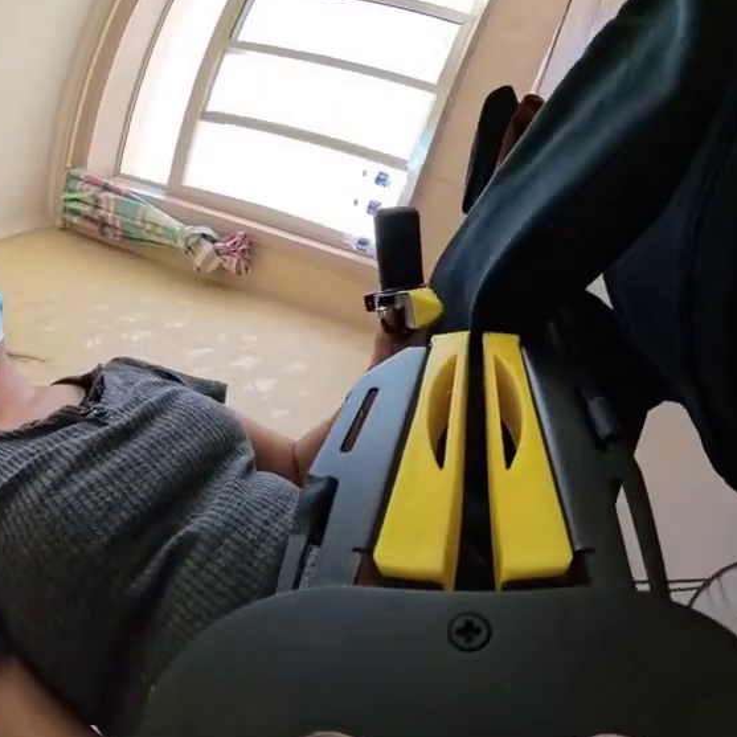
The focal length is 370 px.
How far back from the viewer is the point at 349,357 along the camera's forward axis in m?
1.501

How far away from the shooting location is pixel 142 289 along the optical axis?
144.1 cm

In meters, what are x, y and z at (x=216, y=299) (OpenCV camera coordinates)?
(-0.670, -0.283, 1.558)

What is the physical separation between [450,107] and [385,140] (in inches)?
14.44

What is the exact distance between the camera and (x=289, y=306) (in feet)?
5.566

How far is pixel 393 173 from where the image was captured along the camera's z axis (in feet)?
4.905

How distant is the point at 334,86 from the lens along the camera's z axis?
1.401m

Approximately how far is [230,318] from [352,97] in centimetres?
109.3

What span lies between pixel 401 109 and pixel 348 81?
28.8 centimetres

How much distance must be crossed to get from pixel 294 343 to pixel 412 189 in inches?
29.94

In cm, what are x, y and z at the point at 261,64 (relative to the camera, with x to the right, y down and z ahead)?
(-61.1, -140.6, 140.5)

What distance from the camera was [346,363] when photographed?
1458 millimetres

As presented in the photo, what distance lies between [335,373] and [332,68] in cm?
136.2

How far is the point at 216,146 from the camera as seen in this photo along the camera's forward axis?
63.49 inches

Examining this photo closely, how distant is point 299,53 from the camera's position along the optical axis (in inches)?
53.44

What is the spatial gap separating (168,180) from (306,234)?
876 mm

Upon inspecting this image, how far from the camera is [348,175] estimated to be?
154.8 cm

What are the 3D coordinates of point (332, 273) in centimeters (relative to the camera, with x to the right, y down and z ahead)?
(-16.8, -41.7, 162.4)
